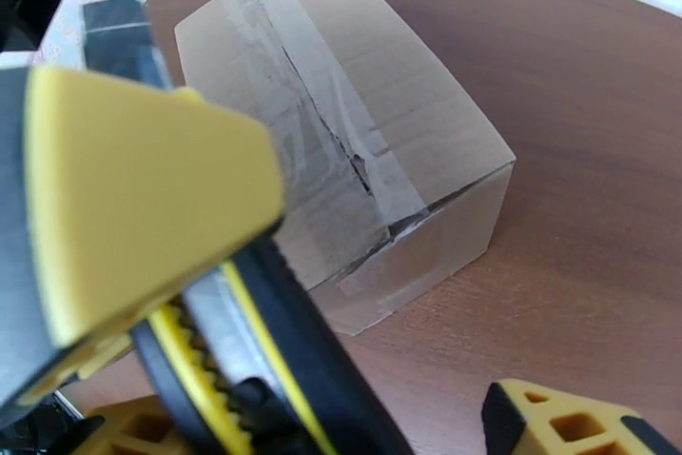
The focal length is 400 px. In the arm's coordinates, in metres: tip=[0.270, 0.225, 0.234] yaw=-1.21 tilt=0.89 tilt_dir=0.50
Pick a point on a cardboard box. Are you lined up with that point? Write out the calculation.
Cardboard box: pixel (398, 168)
Where the gripper would land, going straight down: (376, 394)
Gap right in the picture ≈ 0.002 m
Gap up in the picture ≈ 0.087 m
Picture right, in the arm's axes = (cos(yaw), sin(yaw)) = (cos(-1.21), sin(-1.21)) = (0.353, -0.936)
Picture up, in the arm's axes = (-sin(yaw), cos(yaw)) = (0.936, 0.353)
Move = gap right · picture right + gap up · picture up = 0.002 · (0.353, -0.936) + 0.087 · (0.936, 0.353) = (0.082, 0.029) m
Goal = tip + move = (0.270, 0.225) + (0.082, 0.029) = (0.352, 0.254) m
Length of the move = √(0.082² + 0.029²) = 0.087 m
Lined up (within 0.02 m)? 0.087 ≥ 0.02, so no
